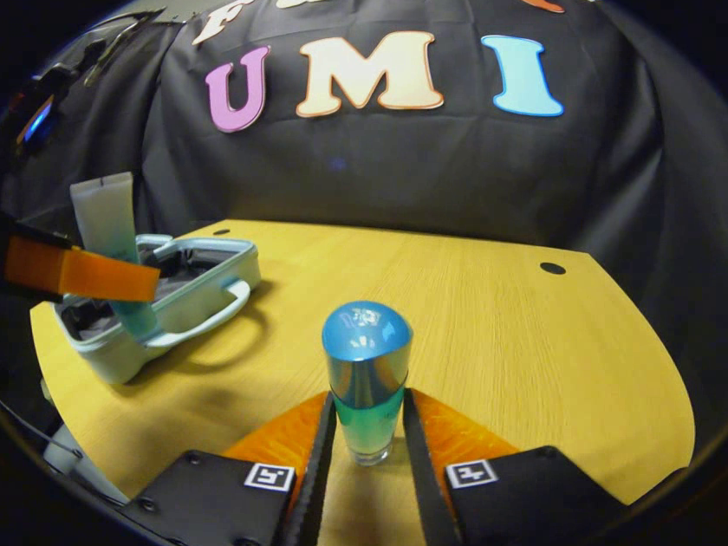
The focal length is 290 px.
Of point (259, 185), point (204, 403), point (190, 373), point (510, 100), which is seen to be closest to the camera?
point (204, 403)

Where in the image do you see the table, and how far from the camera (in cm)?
(508,344), 29.7 cm

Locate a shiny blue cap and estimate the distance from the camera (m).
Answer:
[367, 370], 0.095 m

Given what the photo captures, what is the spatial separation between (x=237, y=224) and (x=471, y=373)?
80.6 centimetres

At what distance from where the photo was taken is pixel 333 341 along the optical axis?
3.86 inches

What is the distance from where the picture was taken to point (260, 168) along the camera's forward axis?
2.373 ft

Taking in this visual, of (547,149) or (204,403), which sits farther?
(547,149)

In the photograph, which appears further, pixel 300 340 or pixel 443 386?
pixel 300 340

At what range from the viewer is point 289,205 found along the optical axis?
0.76m

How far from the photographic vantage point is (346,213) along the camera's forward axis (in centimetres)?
73.1

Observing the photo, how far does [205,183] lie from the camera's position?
81.6 cm

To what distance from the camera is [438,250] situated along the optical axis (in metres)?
0.58

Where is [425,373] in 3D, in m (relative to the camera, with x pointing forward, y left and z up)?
(0.266, -0.063, -0.119)

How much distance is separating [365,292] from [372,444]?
301mm

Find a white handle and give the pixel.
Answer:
(222, 309)

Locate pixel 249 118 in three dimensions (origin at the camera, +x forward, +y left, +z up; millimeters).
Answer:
(648, 342, 518)

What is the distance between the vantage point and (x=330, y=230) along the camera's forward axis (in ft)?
2.36

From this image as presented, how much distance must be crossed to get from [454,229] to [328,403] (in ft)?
2.07

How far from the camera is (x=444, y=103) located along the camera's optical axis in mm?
532

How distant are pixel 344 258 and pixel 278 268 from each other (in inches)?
5.16
